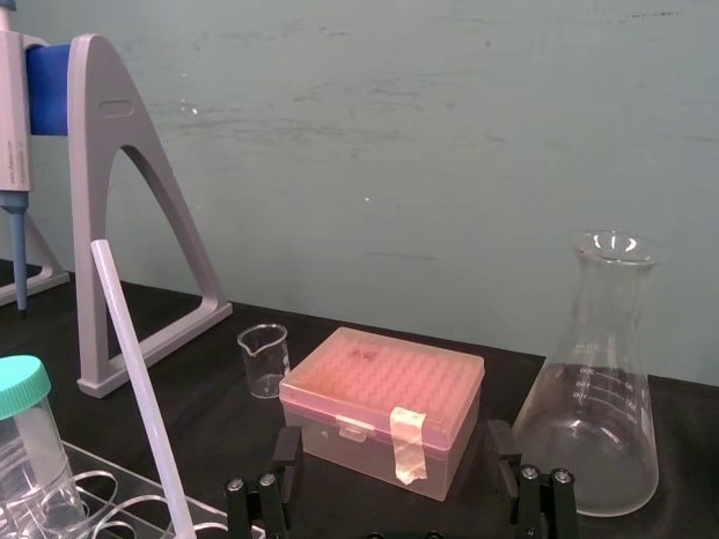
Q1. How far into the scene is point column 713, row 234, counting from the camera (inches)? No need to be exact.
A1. 21in

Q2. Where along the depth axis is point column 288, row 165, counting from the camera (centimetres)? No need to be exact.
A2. 75cm

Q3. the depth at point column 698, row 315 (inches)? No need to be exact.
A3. 22in

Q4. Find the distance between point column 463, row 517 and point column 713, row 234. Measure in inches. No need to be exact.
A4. 19in

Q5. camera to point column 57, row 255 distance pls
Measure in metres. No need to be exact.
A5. 1.13m

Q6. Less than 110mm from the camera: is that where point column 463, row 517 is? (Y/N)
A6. N

